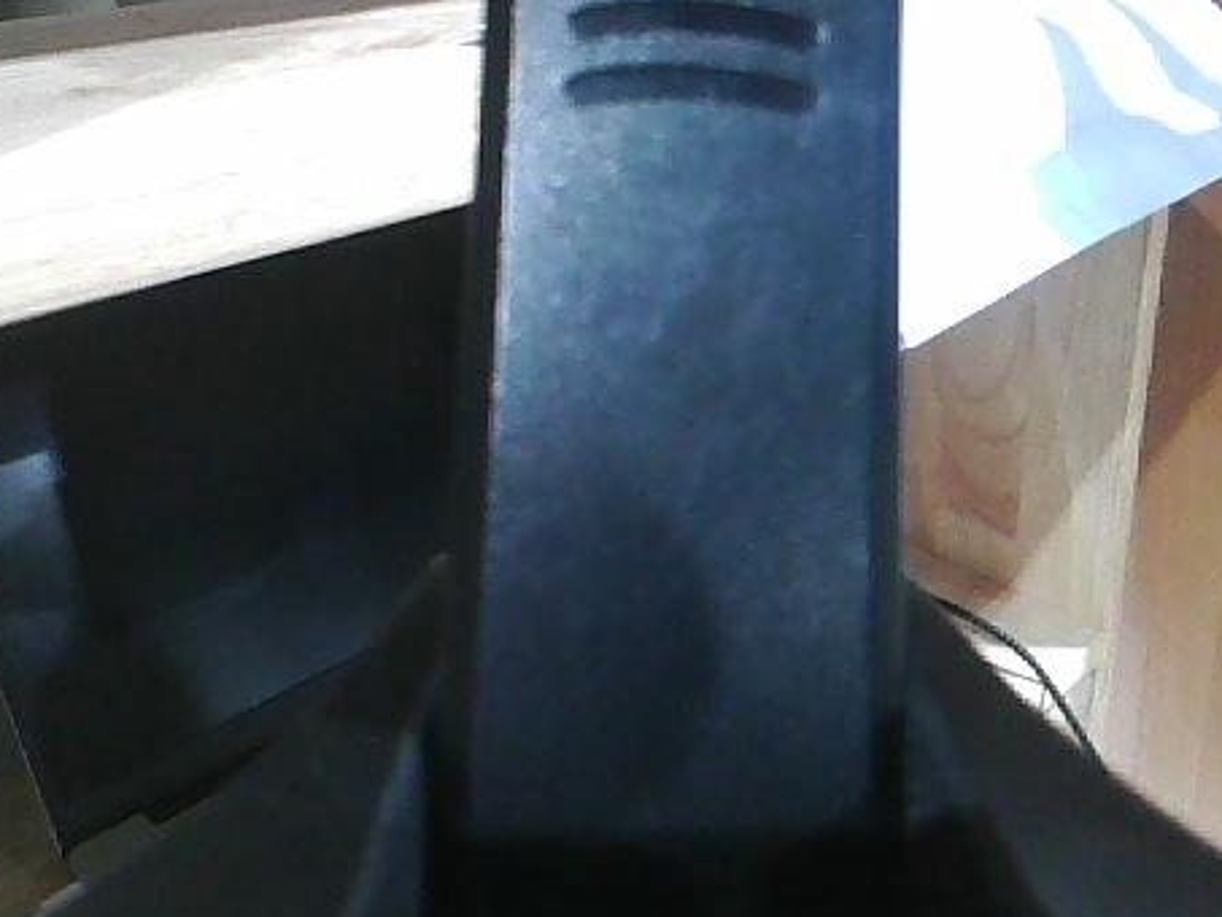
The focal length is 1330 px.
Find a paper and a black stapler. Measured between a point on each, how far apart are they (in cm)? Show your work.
Paper: pixel (1045, 125), depth ≈ 46.4 cm
Black stapler: pixel (681, 316), depth ≈ 9.1 cm
Offset in the image plane ≈ 14.7 cm
Depth offset = 46.4 − 9.1 = 37.3 cm
Straight-line distance = √(offset in the image plane² + depth offset²) = √(14.7² + 37.3²) = 40.1 cm
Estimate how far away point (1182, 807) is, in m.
0.82
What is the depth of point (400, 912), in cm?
8.6
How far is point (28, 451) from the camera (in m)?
0.53
